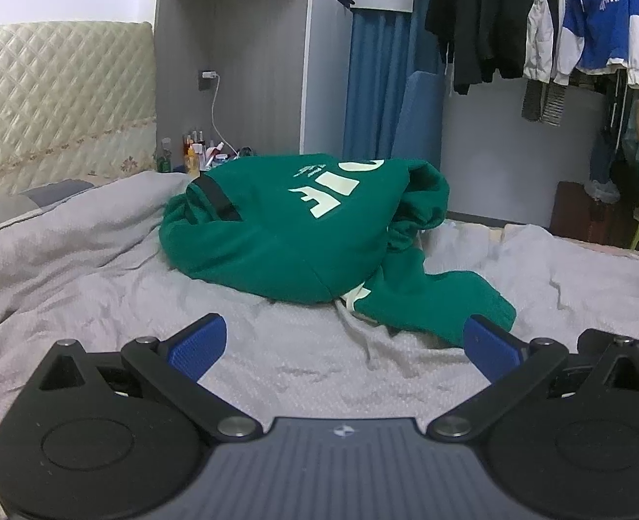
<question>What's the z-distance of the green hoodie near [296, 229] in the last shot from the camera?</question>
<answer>Around 24.3 in.</answer>
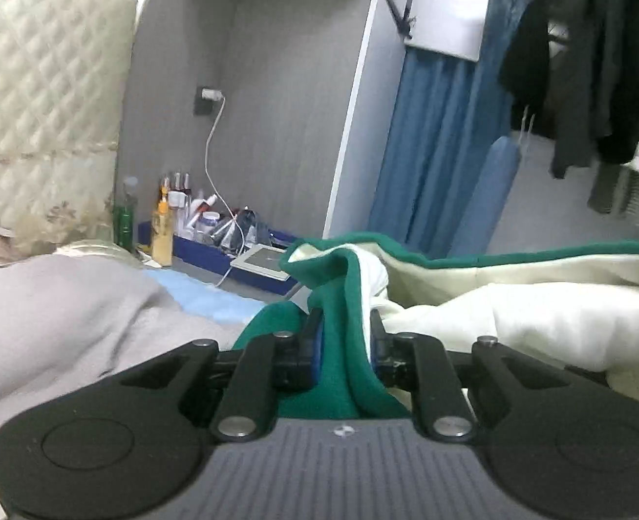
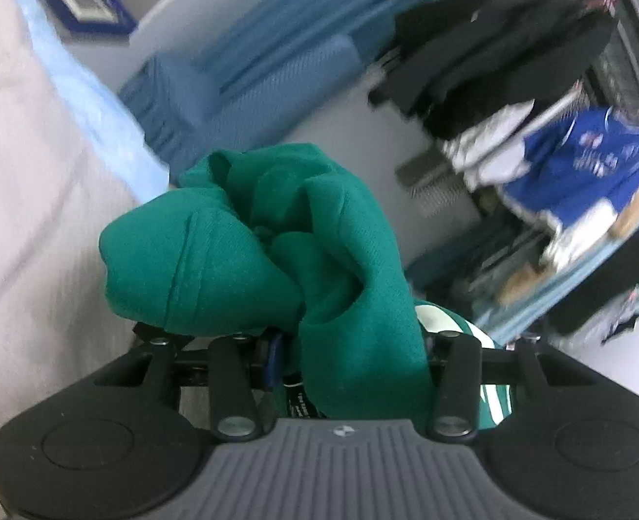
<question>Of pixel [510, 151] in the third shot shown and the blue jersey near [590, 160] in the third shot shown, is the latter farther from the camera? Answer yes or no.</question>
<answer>no</answer>
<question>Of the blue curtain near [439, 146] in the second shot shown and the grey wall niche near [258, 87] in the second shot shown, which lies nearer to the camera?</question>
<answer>The grey wall niche sits closer.</answer>
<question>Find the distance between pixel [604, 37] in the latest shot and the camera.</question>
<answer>Roughly 28.0 in.</answer>
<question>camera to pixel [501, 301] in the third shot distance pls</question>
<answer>Maybe 51.8 in.</answer>
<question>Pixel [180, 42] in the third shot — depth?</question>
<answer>47.3 in.</answer>
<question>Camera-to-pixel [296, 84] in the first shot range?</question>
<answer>Estimated at 58.5 in.</answer>
